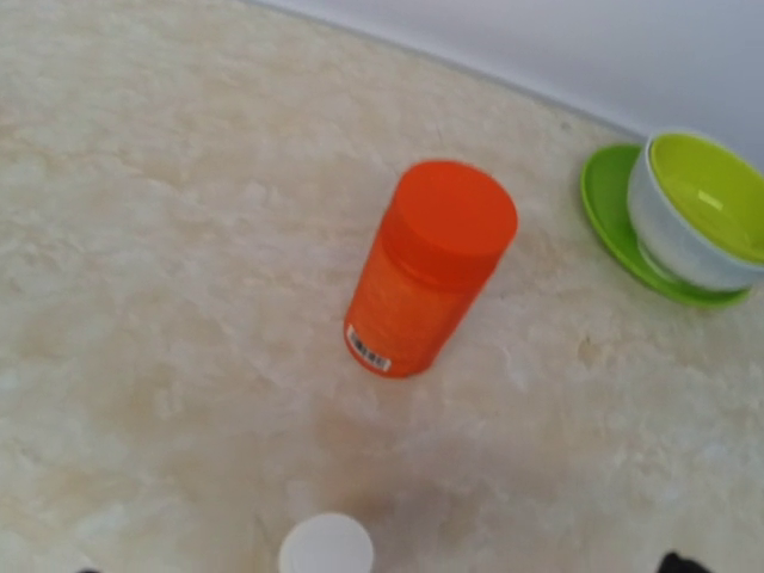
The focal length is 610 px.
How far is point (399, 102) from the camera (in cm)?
44.0
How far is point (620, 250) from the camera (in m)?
0.381
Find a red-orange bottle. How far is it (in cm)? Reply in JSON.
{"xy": [449, 221], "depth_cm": 23.1}
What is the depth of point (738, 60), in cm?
44.7
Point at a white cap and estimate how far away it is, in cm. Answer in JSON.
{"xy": [330, 542], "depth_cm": 19.8}
